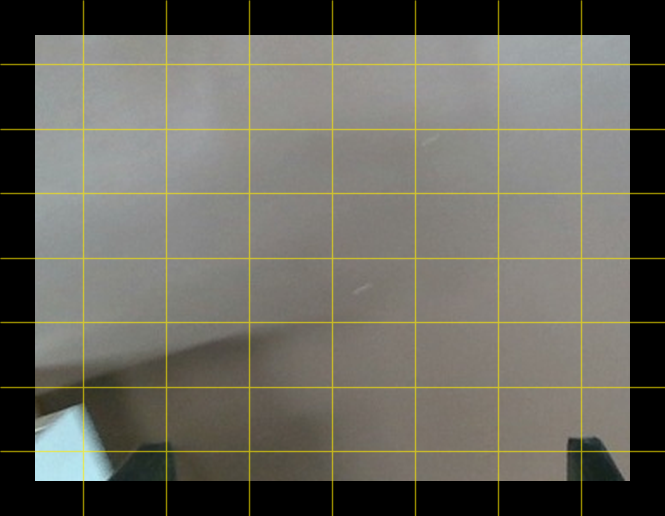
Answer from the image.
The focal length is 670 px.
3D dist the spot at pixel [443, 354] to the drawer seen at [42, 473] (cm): 30.8
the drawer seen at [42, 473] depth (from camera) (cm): 46.1
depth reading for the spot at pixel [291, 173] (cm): 56.0
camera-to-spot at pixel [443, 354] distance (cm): 57.8
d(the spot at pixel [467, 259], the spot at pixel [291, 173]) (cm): 16.3
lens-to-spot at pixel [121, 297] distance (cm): 61.6
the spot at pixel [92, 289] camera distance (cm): 61.9
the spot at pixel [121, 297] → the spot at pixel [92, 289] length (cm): 2.7
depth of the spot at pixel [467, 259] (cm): 55.2
